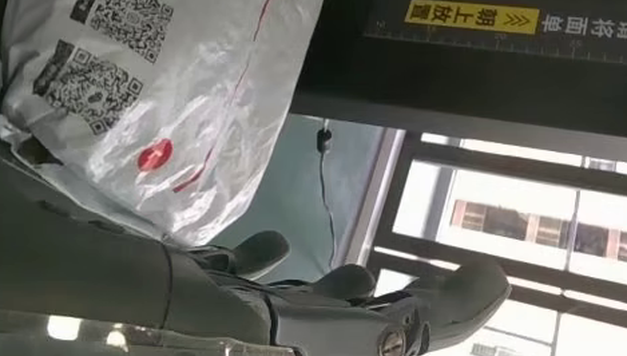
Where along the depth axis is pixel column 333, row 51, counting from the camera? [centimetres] about 42.1 cm
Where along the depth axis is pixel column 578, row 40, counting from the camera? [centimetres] about 36.1 cm
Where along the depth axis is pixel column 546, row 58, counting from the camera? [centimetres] about 36.4 cm
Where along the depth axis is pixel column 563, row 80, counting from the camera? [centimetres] about 35.6 cm
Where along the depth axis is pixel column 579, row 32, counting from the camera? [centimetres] about 36.2 cm
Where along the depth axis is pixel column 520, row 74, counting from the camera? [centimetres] about 36.7 cm
